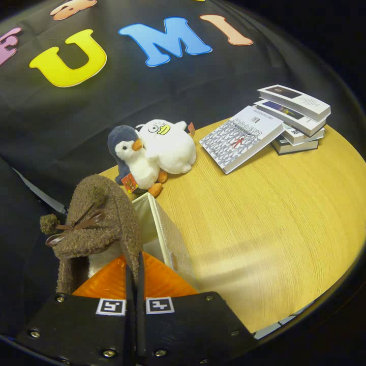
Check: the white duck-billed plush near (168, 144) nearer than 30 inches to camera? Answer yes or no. Yes.
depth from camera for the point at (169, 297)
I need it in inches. Approx. 2.7 inches.
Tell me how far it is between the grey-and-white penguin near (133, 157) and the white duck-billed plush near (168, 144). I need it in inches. Approx. 4.1 inches.
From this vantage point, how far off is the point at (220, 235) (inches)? Approx. 13.9 inches.
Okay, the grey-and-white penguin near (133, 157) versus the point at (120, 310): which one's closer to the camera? The point at (120, 310).
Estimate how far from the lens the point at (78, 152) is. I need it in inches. Approx. 26.8 inches.
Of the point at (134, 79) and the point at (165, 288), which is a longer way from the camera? The point at (134, 79).
